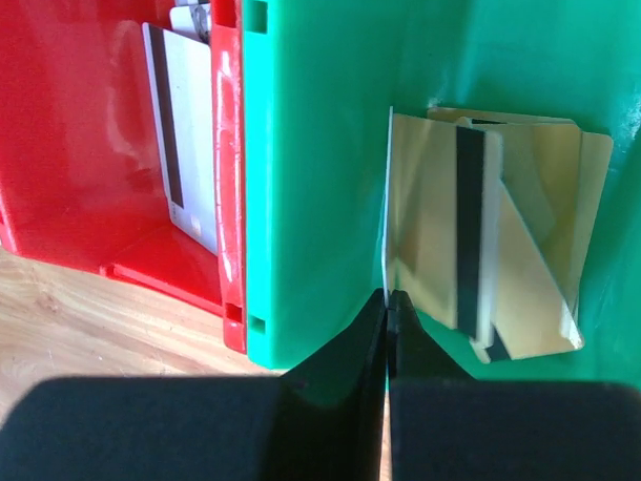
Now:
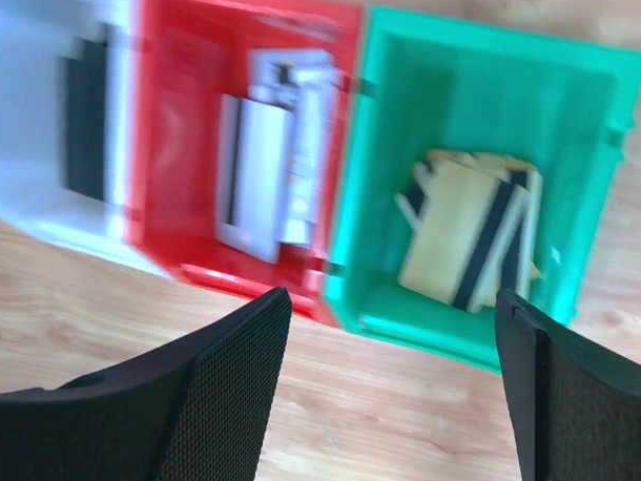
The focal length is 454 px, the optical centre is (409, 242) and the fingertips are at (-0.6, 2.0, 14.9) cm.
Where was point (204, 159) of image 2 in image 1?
[133, 114]
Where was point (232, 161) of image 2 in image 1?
[161, 117]
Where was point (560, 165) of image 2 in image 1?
out of view
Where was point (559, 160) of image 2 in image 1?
out of view
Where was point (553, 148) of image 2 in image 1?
out of view
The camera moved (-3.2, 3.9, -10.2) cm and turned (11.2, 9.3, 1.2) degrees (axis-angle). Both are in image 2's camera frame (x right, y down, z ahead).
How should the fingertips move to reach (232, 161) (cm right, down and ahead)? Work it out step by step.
Match in image 1: (161, 117)
Lens distortion: small
With the camera's turn undone = (161, 117) rotated by (-11.2, -9.3, -1.2) degrees = (64, 207)
Parallax in x = 64 - 232 = -168 px
Pixels from centre = 64 - 409 = -345 px
Depth = (focal length × move right - pixels from centre × move ahead) / parallax = (454 × (-3.2) - (-345) × (-10.2)) / (-168) = (-1452.8 - 3519) / (-168) = -4971.8 / (-168) = 29.6 cm
Right of the camera = (x - centre x) × depth / focal length = (232 - 409) × 29.6 / 454 = -11.5 cm
Down from the camera = (y - centre y) × depth / focal length = (161 - 242) × 29.6 / 454 = -5.3 cm
From the fingertips = (right, down, depth) - fingertips = (-11.5, -5.3, 29.6) - (-0.6, 2.0, 14.9) = (-10.9, -7.3, 14.7) cm
If I closed now, would that point be between the fingertips? no
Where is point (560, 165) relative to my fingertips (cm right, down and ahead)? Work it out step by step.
Match in image 1: out of view, so can't triangulate
Estimated depth ≈ 25.2 cm
Right of the camera = (x - centre x) × depth / focal length = (560 - 409) × 25.2 / 454 = 8.4 cm
Down from the camera = (y - centre y) × depth / focal length = (165 - 242) × 25.2 / 454 = -4.3 cm
From the fingertips = (right, down, depth) - fingertips = (8.4, -4.3, 25.2) - (-0.6, 2.0, 14.9) = (9.0, -6.3, 10.3) cm
If I closed now, would that point be between the fingertips? no
